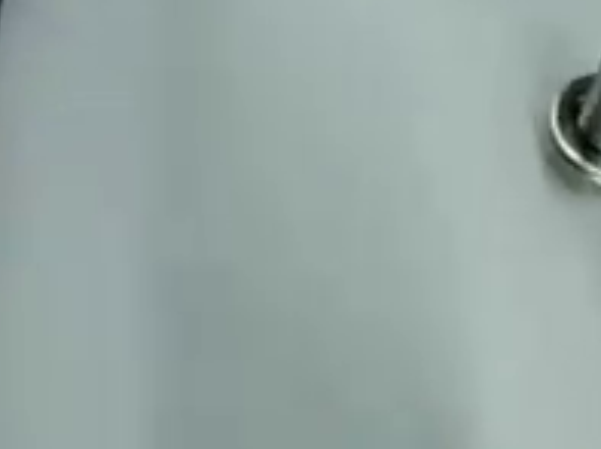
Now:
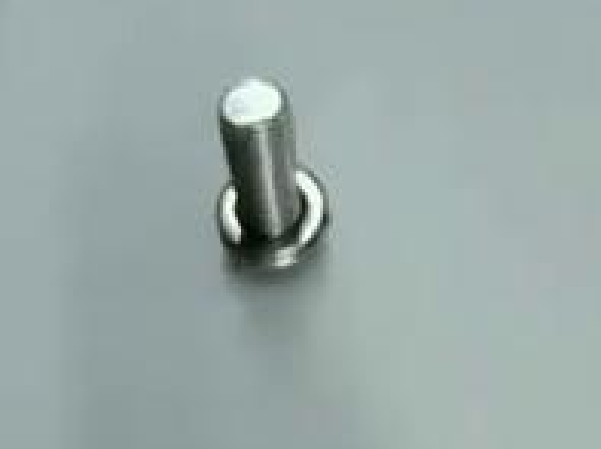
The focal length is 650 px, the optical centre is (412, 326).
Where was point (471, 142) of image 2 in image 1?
out of view
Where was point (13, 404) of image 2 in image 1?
[291, 318]
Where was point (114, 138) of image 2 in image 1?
[388, 29]
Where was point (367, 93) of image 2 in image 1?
out of view
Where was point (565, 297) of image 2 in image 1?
out of view
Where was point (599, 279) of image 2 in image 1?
out of view
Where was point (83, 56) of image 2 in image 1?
out of view
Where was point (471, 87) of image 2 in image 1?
out of view
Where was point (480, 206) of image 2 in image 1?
out of view
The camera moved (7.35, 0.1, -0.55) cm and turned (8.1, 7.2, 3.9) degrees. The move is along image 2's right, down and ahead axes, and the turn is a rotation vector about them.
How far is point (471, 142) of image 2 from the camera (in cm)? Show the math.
In image 1: out of view, so can't triangulate
Estimated depth ≈ 23.6 cm
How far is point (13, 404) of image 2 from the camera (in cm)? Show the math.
In image 1: (291, 318)
Lens distortion: too large to triangulate
Estimated depth ≈ 18.2 cm
